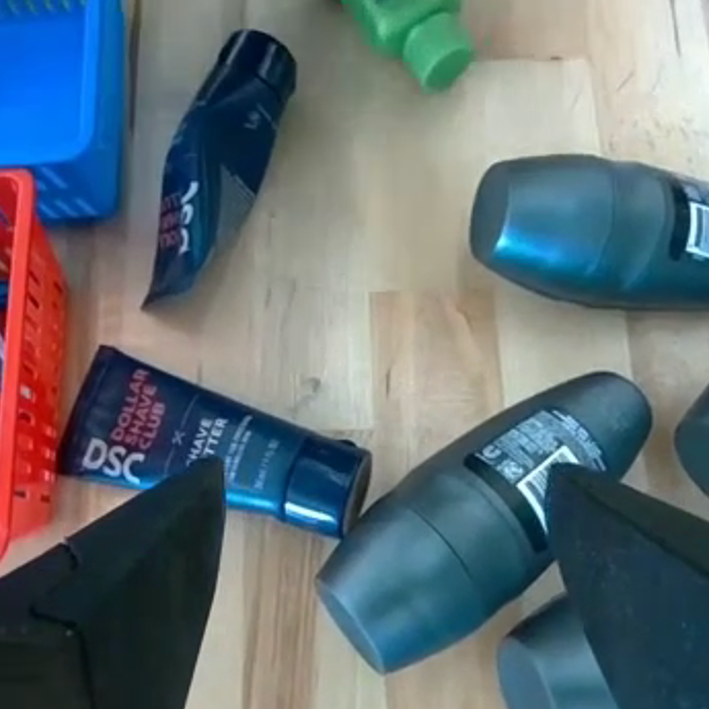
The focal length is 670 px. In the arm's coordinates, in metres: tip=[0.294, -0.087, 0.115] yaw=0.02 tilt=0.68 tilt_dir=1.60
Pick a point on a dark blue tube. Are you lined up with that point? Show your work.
Dark blue tube: pixel (204, 165)
Where the gripper would land, going straight down: (367, 532)
Gap right in the picture ≈ -0.050 m
Gap up in the picture ≈ 0.115 m
Picture right, in the arm's axes = (cos(yaw), sin(yaw)) = (cos(0.02), sin(0.02)) = (1.000, 0.020)
Picture up, in the arm's axes = (-sin(yaw), cos(yaw)) = (-0.020, 1.000)
Move = gap right * picture right + gap up * picture up = -0.050 * (1.000, 0.020) + 0.115 * (-0.020, 1.000) = (-0.052, 0.114) m
New position = tip + move = (0.294, -0.087) + (-0.052, 0.114) = (0.242, 0.027) m
Length of the move = sqrt((-0.052)^2 + 0.114^2) = 0.125 m
Lined up (within 0.02 m)? 0.125 >= 0.02, so no
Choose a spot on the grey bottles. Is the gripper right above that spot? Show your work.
Grey bottles: pixel (646, 231)
Where the gripper would land, going straight down: (367, 532)
Gap right in the picture ≈ 0.083 m
Gap up in the picture ≈ 0.084 m
Picture right, in the arm's axes = (cos(yaw), sin(yaw)) = (cos(0.02), sin(0.02)) = (1.000, 0.020)
Picture up, in the arm's axes = (-sin(yaw), cos(yaw)) = (-0.020, 1.000)
Move = gap right * picture right + gap up * picture up = 0.083 * (1.000, 0.020) + 0.084 * (-0.020, 1.000) = (0.081, 0.086) m
New position = tip + move = (0.294, -0.087) + (0.081, 0.086) = (0.375, -0.001) m
Length of the move = sqrt(0.081^2 + 0.086^2) = 0.118 m
Lined up (within 0.02 m)? 0.118 >= 0.02, so no
